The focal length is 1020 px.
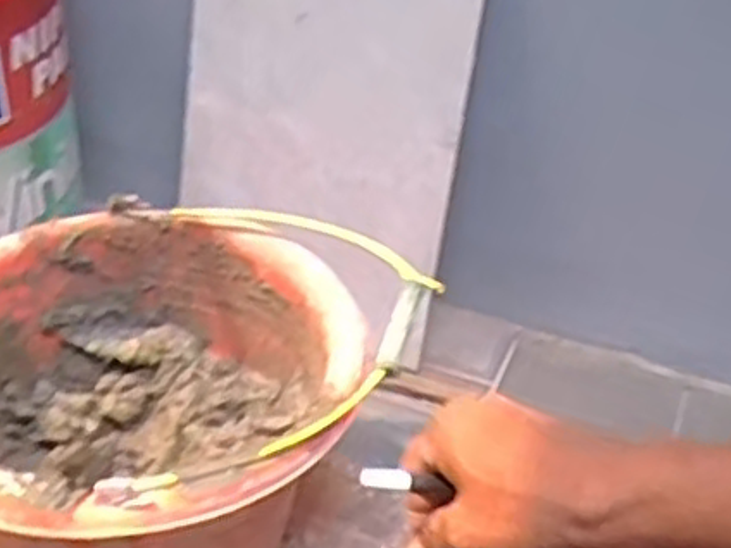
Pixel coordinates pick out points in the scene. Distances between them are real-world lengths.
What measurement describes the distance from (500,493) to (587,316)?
0.438m

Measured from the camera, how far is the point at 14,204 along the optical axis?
32.83 inches

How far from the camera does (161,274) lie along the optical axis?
0.736 metres

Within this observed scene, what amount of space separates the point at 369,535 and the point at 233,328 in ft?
0.592

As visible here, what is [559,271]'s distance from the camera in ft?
2.794

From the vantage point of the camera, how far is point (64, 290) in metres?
0.724

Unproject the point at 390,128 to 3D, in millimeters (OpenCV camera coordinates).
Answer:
(20, -118, 830)

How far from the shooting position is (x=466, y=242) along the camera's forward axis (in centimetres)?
87.7

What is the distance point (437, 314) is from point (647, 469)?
1.686ft

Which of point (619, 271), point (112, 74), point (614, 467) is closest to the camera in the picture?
point (614, 467)

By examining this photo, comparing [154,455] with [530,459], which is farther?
[154,455]

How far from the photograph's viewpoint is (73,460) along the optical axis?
25.81 inches

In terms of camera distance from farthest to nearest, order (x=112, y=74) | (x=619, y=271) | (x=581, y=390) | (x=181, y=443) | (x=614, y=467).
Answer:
(x=112, y=74) → (x=581, y=390) → (x=619, y=271) → (x=181, y=443) → (x=614, y=467)

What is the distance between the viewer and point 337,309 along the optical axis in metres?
0.653

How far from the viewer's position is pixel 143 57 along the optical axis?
102.1 centimetres

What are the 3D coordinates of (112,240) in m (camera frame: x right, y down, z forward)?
(-0.182, -0.024, 0.726)

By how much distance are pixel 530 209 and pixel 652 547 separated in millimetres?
413

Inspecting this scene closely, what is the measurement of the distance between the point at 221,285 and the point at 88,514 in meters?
0.255

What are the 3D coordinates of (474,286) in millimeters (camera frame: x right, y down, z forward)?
(97, 11, 909)

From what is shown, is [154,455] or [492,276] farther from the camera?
[492,276]

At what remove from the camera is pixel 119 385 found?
73.6cm

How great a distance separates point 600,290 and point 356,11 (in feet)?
0.994

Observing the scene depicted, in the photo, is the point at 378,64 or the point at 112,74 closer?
the point at 378,64
